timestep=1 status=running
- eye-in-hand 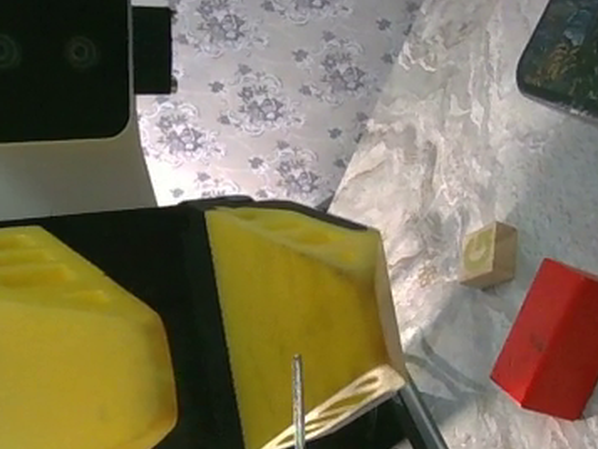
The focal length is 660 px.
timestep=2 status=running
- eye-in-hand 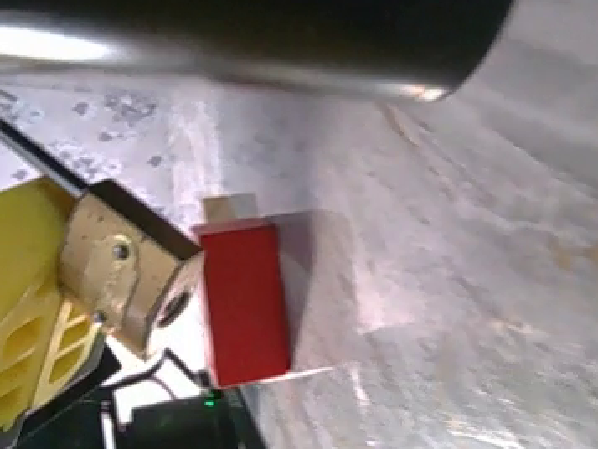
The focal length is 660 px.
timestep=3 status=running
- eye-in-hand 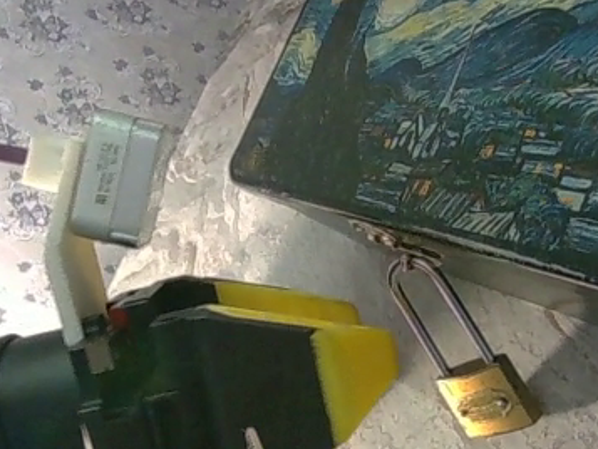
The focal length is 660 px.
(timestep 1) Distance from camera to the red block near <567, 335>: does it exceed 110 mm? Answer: Yep.
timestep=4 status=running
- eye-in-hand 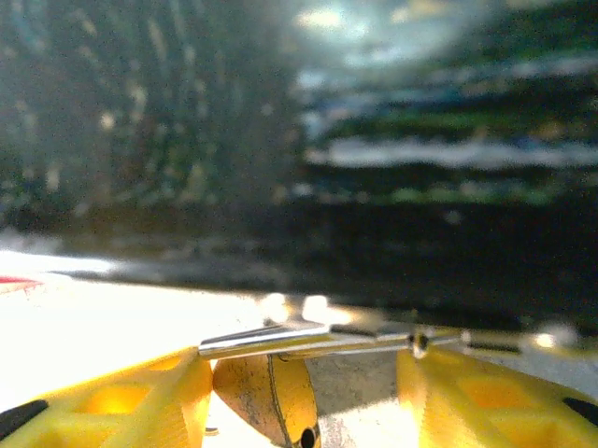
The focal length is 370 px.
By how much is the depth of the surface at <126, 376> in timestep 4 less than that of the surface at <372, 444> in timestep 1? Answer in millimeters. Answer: 334 mm.
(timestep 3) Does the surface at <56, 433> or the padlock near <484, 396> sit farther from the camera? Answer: The padlock near <484, 396>.
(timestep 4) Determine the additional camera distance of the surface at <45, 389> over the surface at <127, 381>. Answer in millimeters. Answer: 52 mm.
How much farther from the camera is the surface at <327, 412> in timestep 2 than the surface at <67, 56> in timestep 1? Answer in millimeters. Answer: 62 mm.
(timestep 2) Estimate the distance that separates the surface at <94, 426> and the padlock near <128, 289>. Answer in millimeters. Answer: 279 mm.
